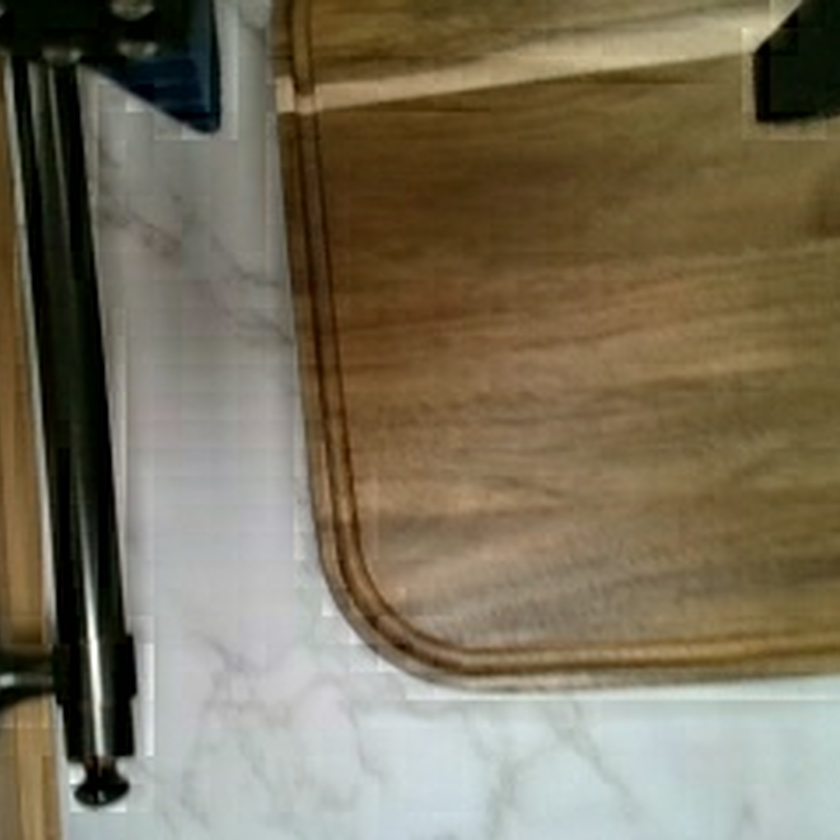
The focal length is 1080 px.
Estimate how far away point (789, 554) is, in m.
0.380
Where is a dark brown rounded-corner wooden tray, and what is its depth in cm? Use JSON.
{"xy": [645, 299], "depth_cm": 39.6}
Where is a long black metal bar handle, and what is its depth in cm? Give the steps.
Pixel: (96, 670)
Endpoints: (45, 433), (107, 428)
Apparent size = sqrt((107 - 45)^2 + (433 - 428)^2) = 62 px
Physical size ≈ 2.0 cm
Depth = focal length * physical size / apparent size = 1080 * 2.0 / 62 = 34.8 cm
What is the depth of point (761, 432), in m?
0.385
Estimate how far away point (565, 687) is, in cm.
38.1
